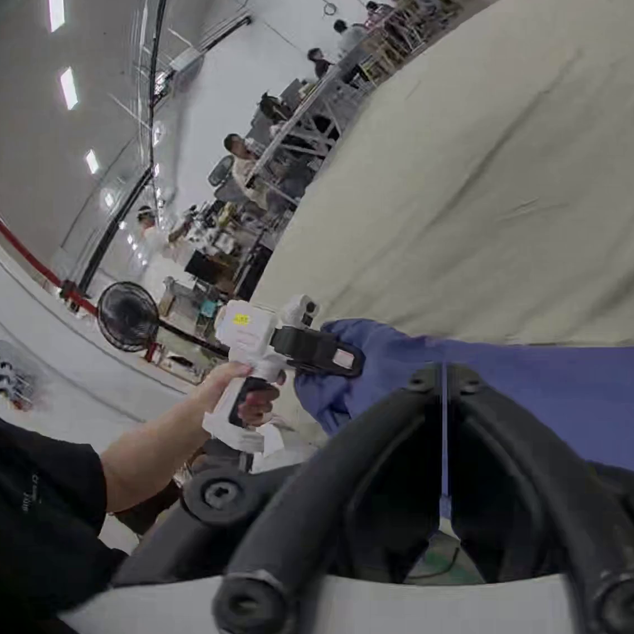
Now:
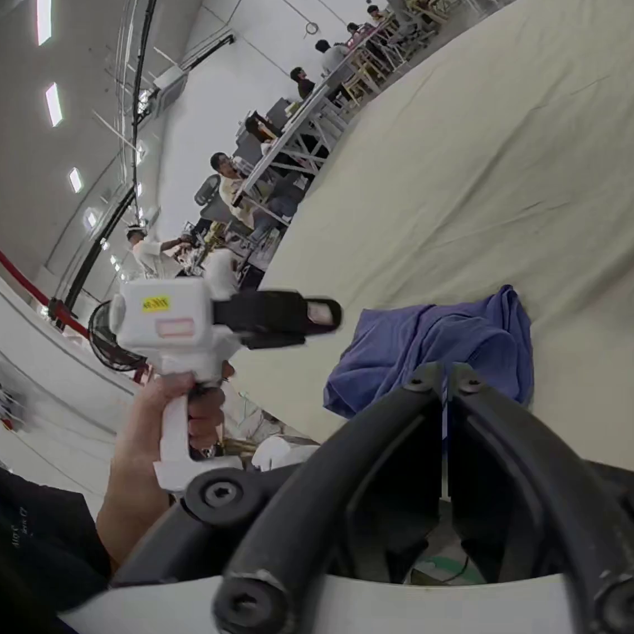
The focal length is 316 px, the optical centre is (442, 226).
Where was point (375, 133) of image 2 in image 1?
[385, 116]
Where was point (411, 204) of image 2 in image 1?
[413, 190]
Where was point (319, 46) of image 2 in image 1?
[337, 26]
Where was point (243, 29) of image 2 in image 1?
[260, 10]
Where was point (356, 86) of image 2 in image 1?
[374, 67]
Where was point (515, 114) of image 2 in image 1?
[523, 98]
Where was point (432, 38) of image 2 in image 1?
[451, 19]
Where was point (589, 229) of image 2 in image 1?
[594, 229]
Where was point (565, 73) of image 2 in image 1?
[578, 56]
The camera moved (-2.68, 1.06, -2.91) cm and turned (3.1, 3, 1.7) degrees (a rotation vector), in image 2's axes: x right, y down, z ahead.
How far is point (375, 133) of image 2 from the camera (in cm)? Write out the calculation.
In image 1: (385, 116)
Lens distortion: small
Without the rotation = (385, 116) rotated by (-3.1, -3, -1.7) degrees = (366, 136)
Shift in x = 366 − 375 = -9 px, too small to triangulate
Depth ≈ 110.2 cm
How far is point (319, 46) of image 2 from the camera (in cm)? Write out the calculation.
In image 1: (337, 26)
Lens distortion: too large to triangulate
Depth ≈ 438.9 cm
